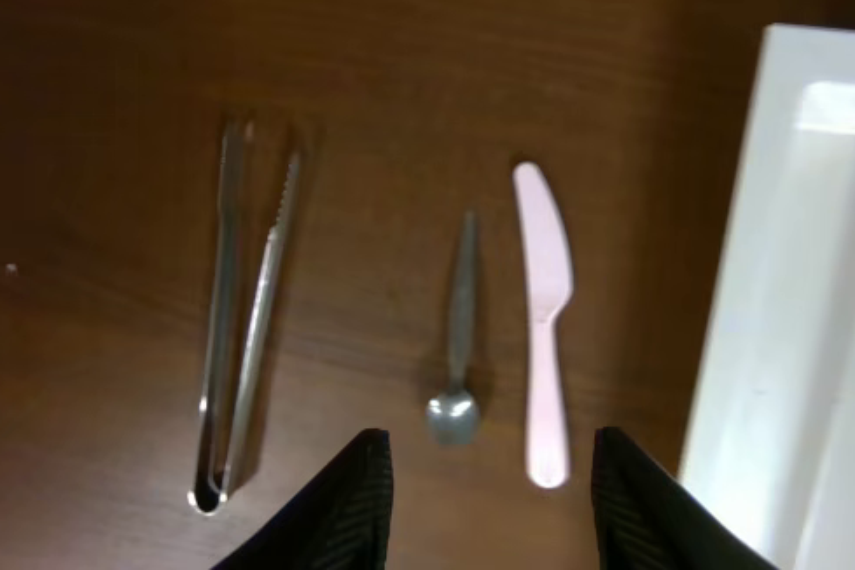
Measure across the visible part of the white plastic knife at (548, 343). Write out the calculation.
Actual size ≈ 17.3 cm
Edge pixels: (540, 169), (555, 487)
Size in pixels = √((555 - 540)² + (487 - 169)²) = 318 px
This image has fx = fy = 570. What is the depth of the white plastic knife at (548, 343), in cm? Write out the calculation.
Distance from the camera = focal length · actual size / size in pixels = 570 · 17.3 / 318 = 31.0 cm
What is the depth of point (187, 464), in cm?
34.9
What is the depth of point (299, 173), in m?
0.31
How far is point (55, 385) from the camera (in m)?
0.36
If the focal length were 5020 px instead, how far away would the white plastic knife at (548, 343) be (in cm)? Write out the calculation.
Distance from the camera = focal length · actual size / size in pixels = 5020 · 17.3 / 318 = 273.1 cm
